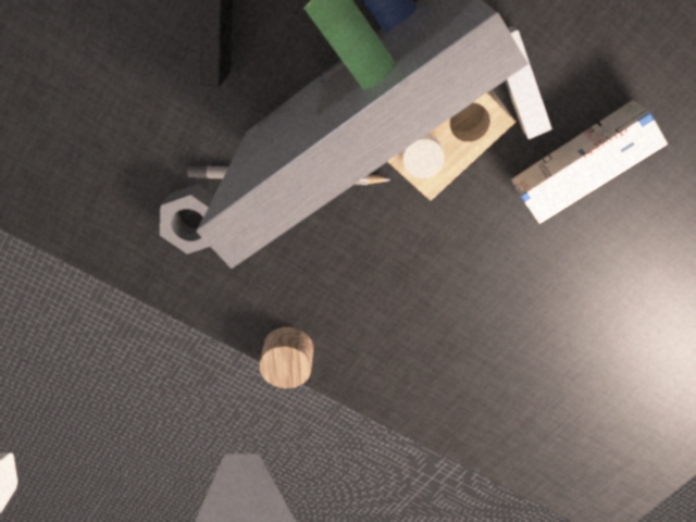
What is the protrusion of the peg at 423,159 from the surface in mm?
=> 11 mm
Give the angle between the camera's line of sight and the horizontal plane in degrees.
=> 62 deg
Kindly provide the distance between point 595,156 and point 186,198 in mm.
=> 261 mm
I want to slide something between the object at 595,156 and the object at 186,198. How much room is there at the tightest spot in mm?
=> 197 mm
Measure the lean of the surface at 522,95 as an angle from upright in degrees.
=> 90 deg
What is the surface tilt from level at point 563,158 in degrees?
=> 90 deg
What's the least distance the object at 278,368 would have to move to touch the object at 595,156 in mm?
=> 191 mm
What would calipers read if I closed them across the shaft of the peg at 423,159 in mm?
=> 22 mm
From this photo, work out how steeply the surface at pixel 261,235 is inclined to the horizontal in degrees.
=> 0 deg
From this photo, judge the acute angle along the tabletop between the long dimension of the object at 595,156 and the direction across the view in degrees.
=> 38 deg
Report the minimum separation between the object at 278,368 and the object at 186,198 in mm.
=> 90 mm
